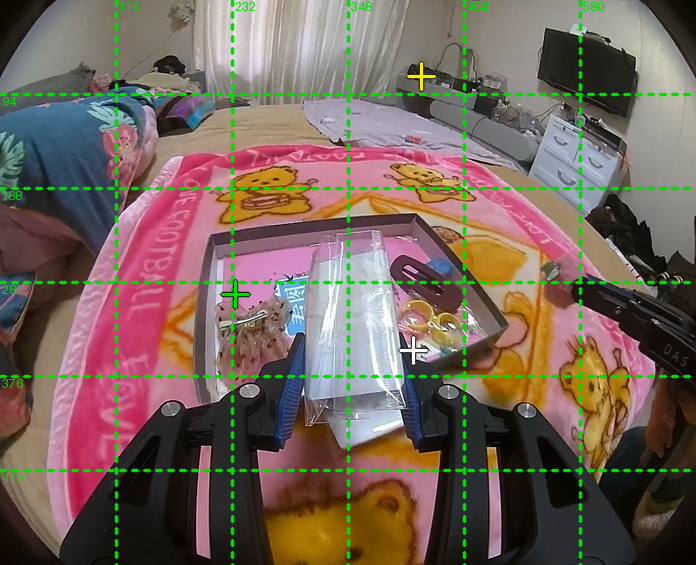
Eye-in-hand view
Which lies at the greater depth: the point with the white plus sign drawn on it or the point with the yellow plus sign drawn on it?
The point with the yellow plus sign drawn on it

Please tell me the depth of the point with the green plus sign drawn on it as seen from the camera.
0.293 m

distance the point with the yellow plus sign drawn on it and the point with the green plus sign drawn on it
3.057 m

